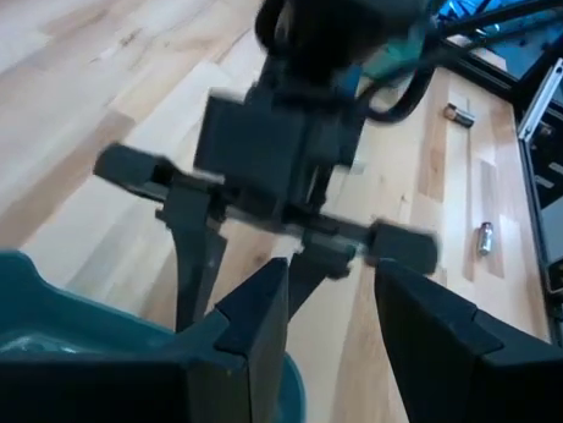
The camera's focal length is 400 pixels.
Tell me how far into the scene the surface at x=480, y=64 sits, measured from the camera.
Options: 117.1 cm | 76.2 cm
76.2 cm
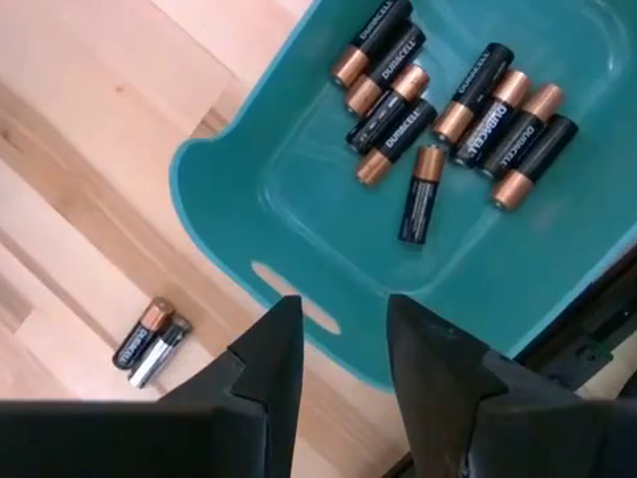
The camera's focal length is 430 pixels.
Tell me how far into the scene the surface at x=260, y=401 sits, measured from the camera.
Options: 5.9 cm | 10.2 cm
5.9 cm
